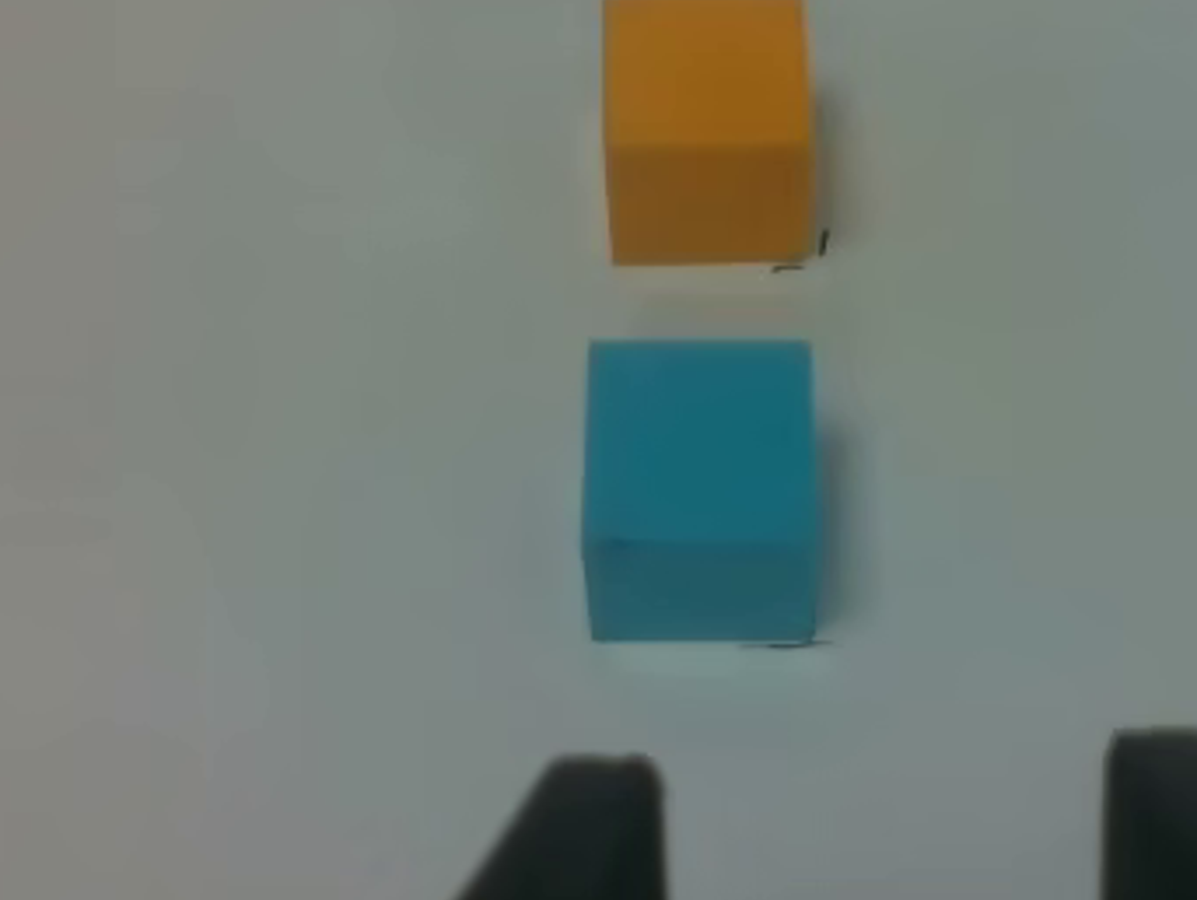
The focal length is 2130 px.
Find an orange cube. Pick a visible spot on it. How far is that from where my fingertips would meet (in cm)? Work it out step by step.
Where the fingertips would meet: pixel (839, 842), depth ≈ 12.0 cm
Orange cube: pixel (705, 64), depth ≈ 41.9 cm
Ahead = object depth - fingertip depth = 41.9 - 12.0 = 29.9 cm
Right of the fingertips ≈ -2.0 cm
Down from the fingertips ≈ -7.8 cm
Total distance = √(ahead² + right² + down²) = √(29.9² + (-2.0)² + (-7.8)²) = 31.0 cm
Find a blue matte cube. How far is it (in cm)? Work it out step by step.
Location: (698, 428)
Edges: (701, 344), (701, 639)
Apparent span = 639 - 344 = 295 px
Physical span ≈ 5.3 cm
Distance from the camera = focal length × physical span / apparent span = 2130 × 5.3 / 295 = 38.3 cm
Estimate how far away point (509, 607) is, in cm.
39.6
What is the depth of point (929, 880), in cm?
36.8
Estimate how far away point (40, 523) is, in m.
0.404
